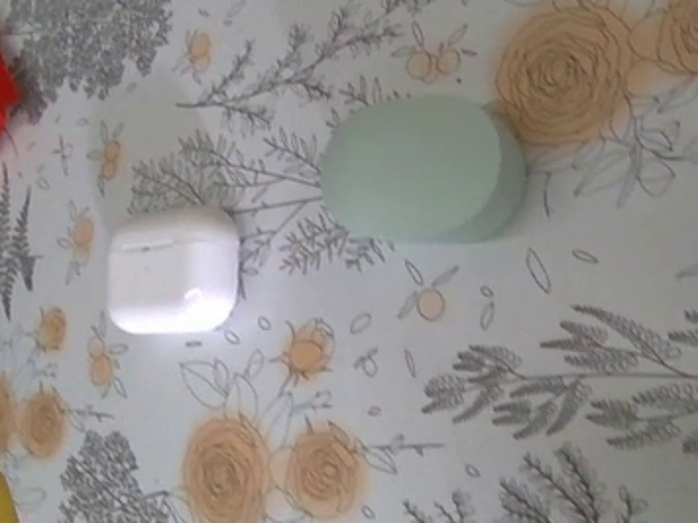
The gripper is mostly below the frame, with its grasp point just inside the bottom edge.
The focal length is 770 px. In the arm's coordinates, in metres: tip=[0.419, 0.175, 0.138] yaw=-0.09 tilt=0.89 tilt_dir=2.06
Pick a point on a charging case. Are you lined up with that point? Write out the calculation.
Charging case: pixel (172, 260)
Where the gripper would land if lowered vertically: (643, 457)
Gap right in the picture ≈ -0.146 m
Gap up in the picture ≈ 0.066 m
Picture right, in the arm's axes = (cos(yaw), sin(yaw)) = (cos(-0.09), sin(-0.09)) = (0.996, -0.090)
Picture up, in the arm's axes = (-sin(yaw), cos(yaw)) = (0.090, 0.996)
Move = gap right * picture right + gap up * picture up = -0.146 * (0.996, -0.090) + 0.066 * (0.090, 0.996) = (-0.139, 0.079) m
Target = tip + move = (0.419, 0.175) + (-0.139, 0.079) = (0.280, 0.254) m
Distance to move = sqrt((-0.139)^2 + 0.079^2) = 0.160 m
Lined up (within 0.02 m)? 0.160 >= 0.02, so no
